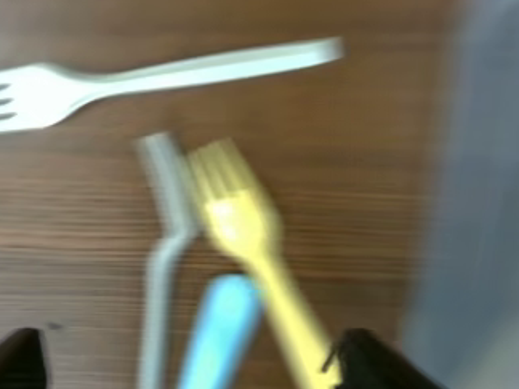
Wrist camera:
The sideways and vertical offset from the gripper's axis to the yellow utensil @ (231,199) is 1.5 centimetres right and 4.3 centimetres down.
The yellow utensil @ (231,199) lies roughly 14.2 centimetres from the fingertips.
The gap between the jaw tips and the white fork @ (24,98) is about 17.0 centimetres.
